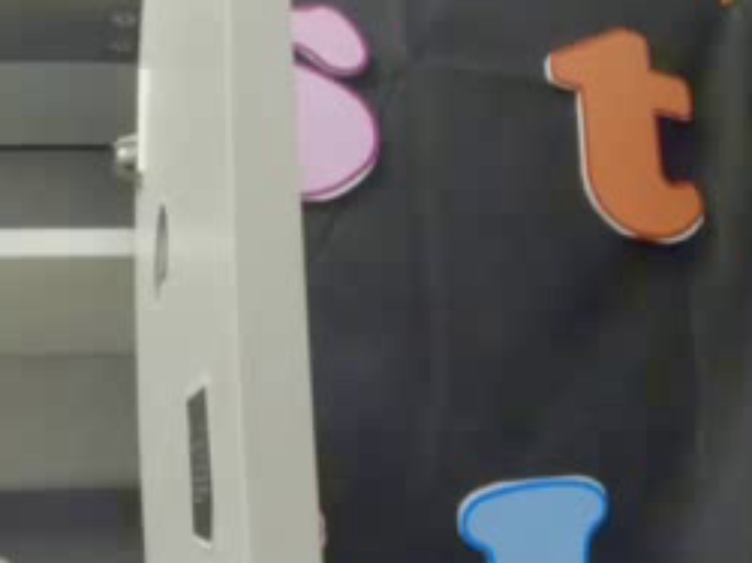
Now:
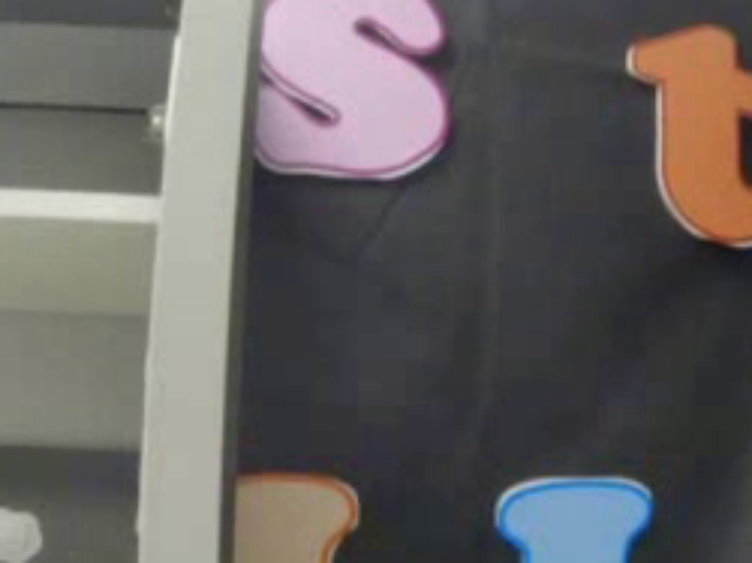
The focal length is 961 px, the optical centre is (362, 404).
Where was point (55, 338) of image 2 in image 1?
[10, 380]
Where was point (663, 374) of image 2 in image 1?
[606, 372]
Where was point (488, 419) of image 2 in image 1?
[443, 429]
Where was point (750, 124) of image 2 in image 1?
[667, 123]
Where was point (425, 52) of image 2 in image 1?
[351, 73]
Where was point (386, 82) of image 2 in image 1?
[318, 105]
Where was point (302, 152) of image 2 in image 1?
hidden
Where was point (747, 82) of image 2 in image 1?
[661, 82]
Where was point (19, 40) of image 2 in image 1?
out of view
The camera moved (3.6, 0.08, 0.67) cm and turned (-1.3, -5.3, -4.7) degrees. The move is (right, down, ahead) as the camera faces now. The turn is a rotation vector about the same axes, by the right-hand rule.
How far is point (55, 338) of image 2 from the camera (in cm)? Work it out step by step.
In image 1: (10, 380)
Lens distortion: too large to triangulate
Depth by eye ≈ 70.0 cm
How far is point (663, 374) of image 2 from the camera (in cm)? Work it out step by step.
In image 1: (606, 372)
Lens distortion: too large to triangulate
Depth by eye ≈ 87.7 cm
